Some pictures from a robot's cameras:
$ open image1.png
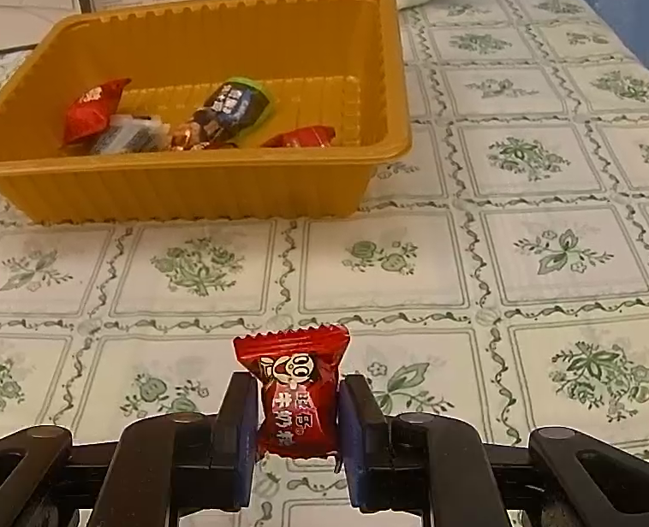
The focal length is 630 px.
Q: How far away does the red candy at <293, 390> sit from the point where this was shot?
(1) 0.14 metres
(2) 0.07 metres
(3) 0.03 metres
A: (1) 0.14 metres
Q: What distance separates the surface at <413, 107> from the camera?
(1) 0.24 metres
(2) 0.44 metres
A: (2) 0.44 metres
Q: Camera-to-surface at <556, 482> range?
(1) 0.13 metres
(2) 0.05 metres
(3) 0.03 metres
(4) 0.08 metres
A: (4) 0.08 metres
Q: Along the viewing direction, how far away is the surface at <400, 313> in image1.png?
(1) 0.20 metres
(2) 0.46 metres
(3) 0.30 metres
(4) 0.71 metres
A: (3) 0.30 metres
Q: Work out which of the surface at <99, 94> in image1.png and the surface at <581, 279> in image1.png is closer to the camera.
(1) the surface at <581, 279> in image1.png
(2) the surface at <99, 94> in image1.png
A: (1) the surface at <581, 279> in image1.png
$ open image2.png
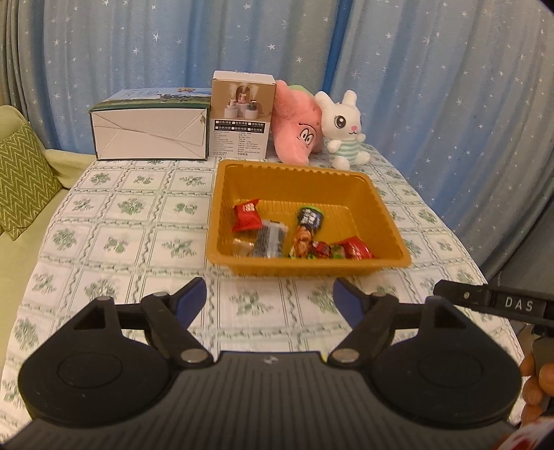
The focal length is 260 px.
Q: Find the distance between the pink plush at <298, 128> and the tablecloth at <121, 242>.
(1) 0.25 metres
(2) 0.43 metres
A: (2) 0.43 metres
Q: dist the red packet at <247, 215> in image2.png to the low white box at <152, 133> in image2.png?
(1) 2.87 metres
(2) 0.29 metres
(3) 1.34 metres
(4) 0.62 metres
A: (2) 0.29 metres
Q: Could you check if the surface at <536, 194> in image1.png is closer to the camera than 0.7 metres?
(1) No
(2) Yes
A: (2) Yes
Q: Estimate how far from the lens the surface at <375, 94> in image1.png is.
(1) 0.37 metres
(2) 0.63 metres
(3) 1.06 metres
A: (1) 0.37 metres
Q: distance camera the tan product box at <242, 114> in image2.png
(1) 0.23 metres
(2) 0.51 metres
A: (2) 0.51 metres
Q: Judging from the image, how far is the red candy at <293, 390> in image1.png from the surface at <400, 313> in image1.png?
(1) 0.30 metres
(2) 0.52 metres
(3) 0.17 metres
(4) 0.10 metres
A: (3) 0.17 metres
